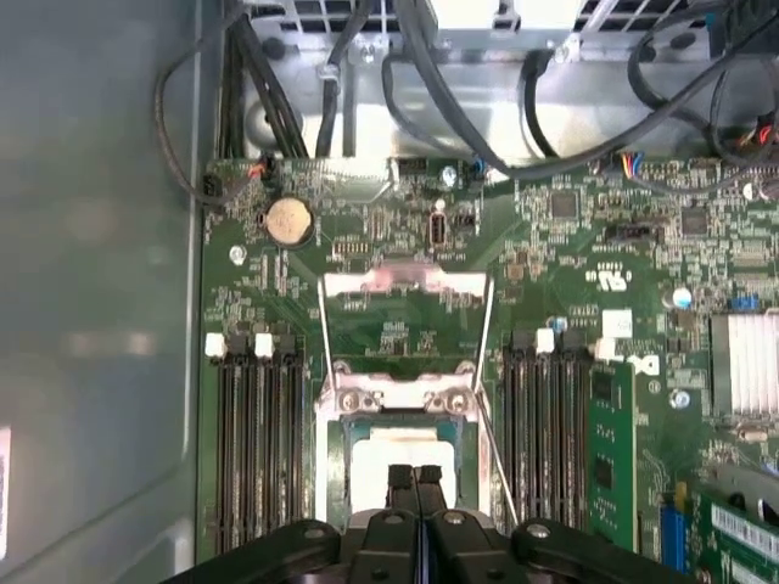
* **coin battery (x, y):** (289, 220)
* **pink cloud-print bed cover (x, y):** no pink cloud-print bed cover in view
